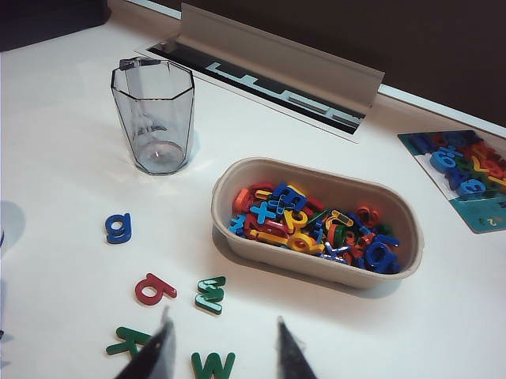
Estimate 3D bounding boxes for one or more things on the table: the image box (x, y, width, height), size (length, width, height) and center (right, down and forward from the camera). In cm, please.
1. beige plastic container: [211, 158, 212, 130], [18.8, 11.0, 4.9], [5.5, 3.6, 34.4] cm

